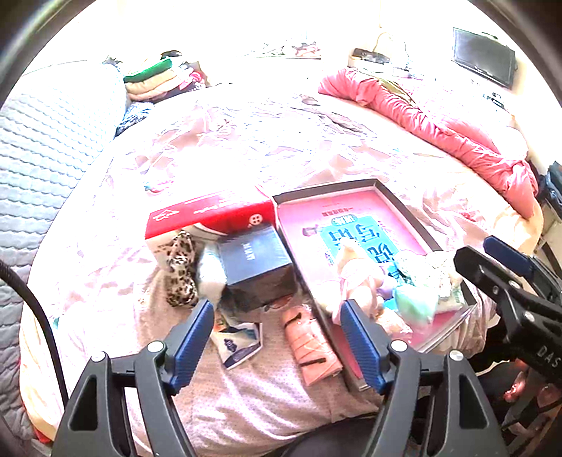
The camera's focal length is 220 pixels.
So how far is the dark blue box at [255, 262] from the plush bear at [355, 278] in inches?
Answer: 4.4 inches.
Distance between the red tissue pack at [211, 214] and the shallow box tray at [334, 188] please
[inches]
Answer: 9.0 inches.
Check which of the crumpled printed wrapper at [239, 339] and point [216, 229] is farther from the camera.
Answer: Point [216, 229].
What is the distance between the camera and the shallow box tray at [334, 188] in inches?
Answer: 14.8 inches.
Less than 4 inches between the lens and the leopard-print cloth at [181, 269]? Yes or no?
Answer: No.
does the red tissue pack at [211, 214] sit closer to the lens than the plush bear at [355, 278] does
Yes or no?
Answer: No.
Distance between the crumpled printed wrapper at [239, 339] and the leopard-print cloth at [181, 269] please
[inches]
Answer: 4.0 inches.
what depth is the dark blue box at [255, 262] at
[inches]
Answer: 9.4 inches.
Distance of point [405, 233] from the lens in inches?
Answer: 13.0 inches.
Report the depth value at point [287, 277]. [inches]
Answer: 9.8 inches.
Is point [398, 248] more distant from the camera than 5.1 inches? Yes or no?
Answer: Yes.
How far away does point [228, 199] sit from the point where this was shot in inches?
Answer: 11.0 inches.
